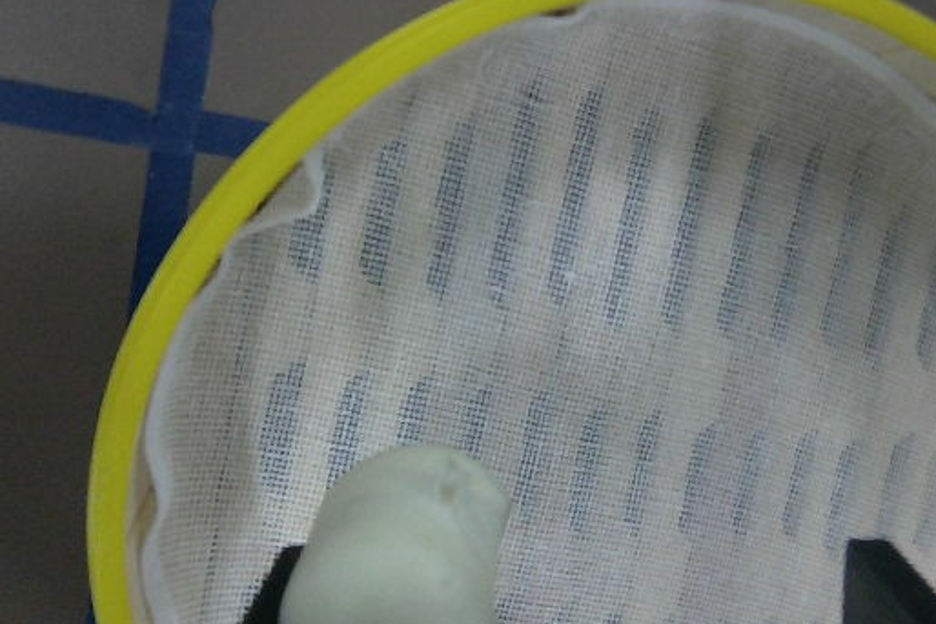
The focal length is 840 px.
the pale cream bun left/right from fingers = 2.9 centimetres to the left
